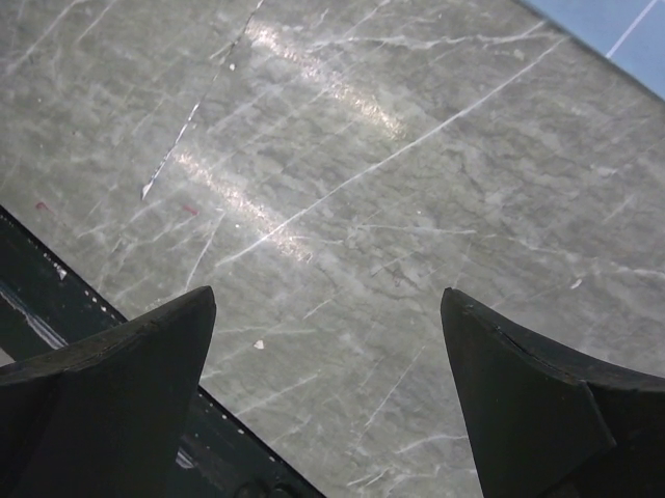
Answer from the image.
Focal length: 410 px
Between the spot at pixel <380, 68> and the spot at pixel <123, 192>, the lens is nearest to the spot at pixel <380, 68>.
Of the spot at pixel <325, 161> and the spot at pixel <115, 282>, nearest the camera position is the spot at pixel <325, 161>.
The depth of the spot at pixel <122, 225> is 389 mm.
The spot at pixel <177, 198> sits 373 mm from the camera.
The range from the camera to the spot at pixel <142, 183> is 380 mm.
